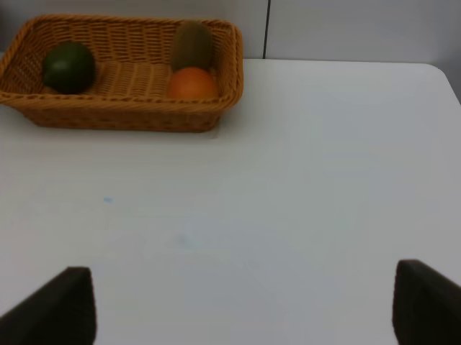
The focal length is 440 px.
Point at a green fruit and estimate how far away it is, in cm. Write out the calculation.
Location: (68, 66)
Edge pixels: (42, 67), (95, 67)
Apparent size = 95 - 42 = 53 px
True size ≈ 6.7 cm
Depth = focal length · true size / apparent size = 440 · 6.7 / 53 = 55.6 cm
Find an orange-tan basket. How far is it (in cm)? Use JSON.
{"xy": [123, 116], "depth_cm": 53.4}
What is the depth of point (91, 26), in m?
0.633
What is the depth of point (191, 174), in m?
0.517
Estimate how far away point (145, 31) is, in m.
0.637
